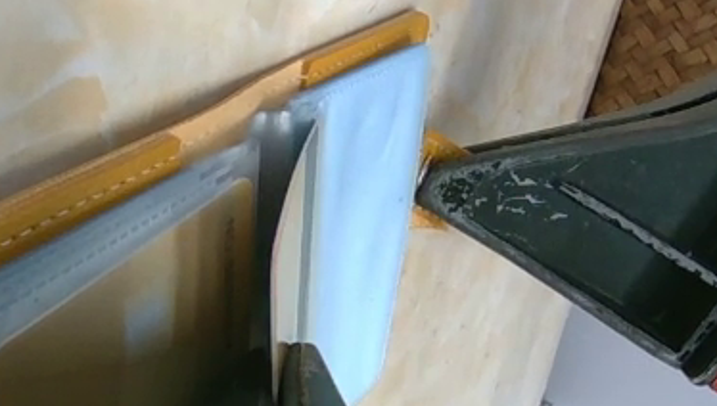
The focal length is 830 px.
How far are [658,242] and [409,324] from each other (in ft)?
0.284

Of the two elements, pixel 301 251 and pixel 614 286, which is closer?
pixel 301 251

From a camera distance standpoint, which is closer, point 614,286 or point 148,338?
point 148,338

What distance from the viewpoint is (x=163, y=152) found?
0.114m

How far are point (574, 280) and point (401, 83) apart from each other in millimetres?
76

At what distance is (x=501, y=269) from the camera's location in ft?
1.285

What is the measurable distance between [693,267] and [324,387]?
132 mm

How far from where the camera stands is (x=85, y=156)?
10.6 centimetres

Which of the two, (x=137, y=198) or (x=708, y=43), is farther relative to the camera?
(x=708, y=43)

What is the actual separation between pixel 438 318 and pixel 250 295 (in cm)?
17.4

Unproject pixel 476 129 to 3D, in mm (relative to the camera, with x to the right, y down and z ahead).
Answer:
(38, -24, 282)

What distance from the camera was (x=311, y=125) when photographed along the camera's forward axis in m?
0.155

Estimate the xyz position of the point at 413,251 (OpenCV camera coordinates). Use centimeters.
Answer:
(1.6, 1.5, 25.6)

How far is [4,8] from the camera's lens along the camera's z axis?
8.8cm

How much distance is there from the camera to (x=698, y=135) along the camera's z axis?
0.694 ft

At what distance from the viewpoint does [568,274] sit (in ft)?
0.736

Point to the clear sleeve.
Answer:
(91, 351)

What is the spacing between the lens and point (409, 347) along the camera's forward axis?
0.924 feet
